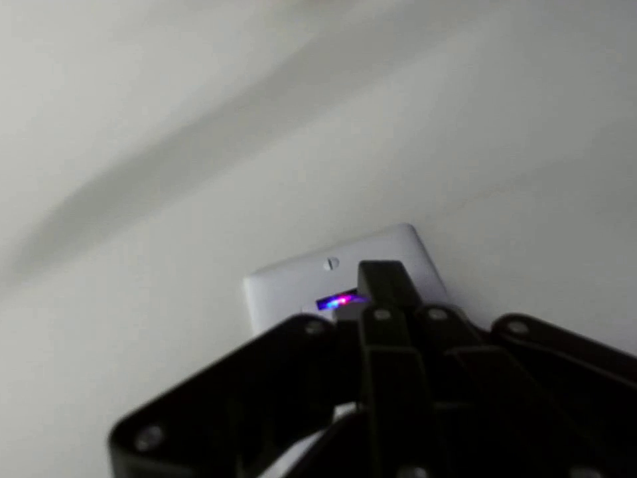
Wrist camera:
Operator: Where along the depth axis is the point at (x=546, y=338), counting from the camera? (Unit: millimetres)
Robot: 118 mm
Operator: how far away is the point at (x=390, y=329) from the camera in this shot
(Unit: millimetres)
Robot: 122 mm
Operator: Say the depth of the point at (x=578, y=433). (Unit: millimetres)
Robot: 79 mm
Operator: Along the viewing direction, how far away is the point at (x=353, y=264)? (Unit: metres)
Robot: 0.203 m
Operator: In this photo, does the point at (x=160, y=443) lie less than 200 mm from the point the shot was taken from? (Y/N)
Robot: Y
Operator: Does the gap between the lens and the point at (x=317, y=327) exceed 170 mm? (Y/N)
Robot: N
